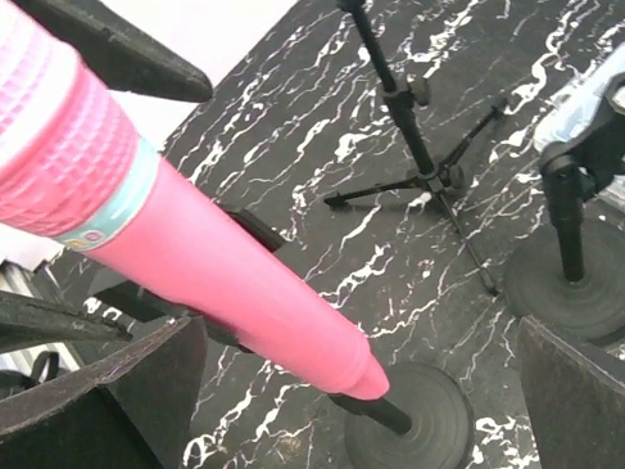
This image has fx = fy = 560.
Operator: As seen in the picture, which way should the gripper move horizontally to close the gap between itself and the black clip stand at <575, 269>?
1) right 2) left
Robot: 1) right
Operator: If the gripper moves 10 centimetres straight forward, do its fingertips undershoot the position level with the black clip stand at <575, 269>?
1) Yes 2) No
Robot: 1) Yes
